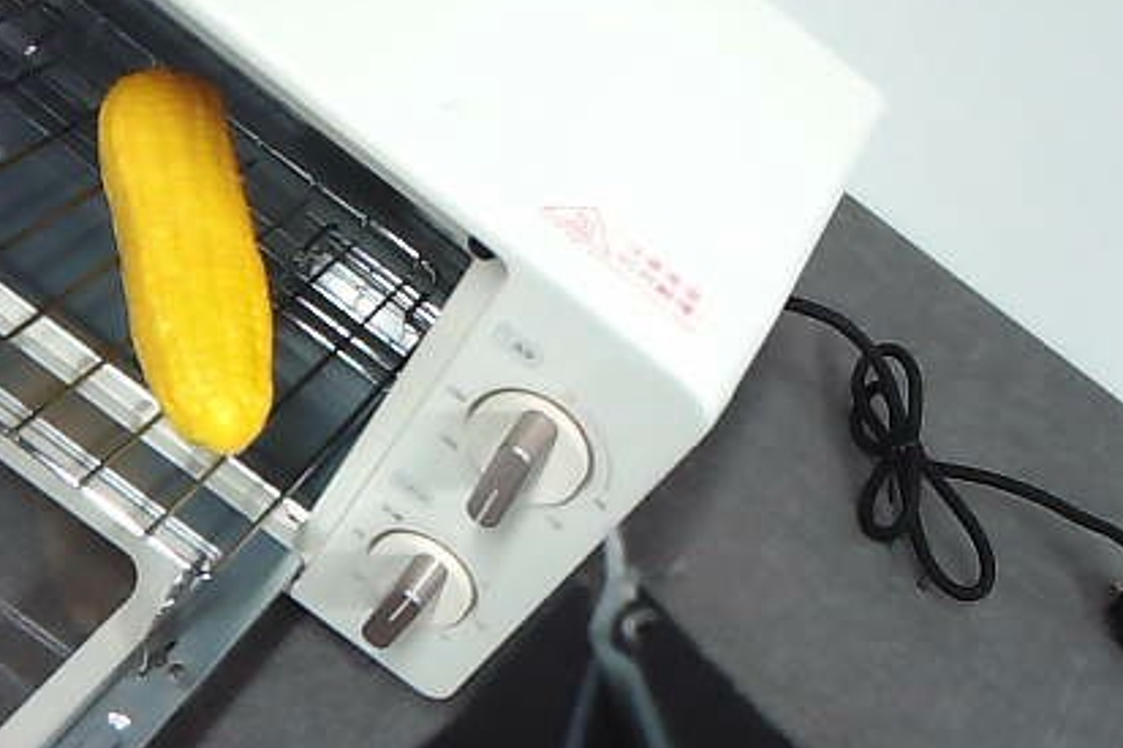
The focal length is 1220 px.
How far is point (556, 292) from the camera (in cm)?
29.8
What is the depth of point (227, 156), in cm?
38.3
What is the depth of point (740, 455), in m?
0.61
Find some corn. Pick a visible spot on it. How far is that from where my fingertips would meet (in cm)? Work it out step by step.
Where the fingertips would meet: at (608, 613), depth: about 13.4 cm
Corn: at (172, 183), depth: about 36.3 cm
Ahead = object depth - fingertip depth = 36.3 - 13.4 = 22.9 cm
Right of the fingertips: about -12.9 cm
Down from the fingertips: about -8.3 cm
Distance = sqrt(ahead^2 + right^2 + down^2) = sqrt(22.9^2 + (-12.9)^2 + (-8.3)^2) = 27.6 cm
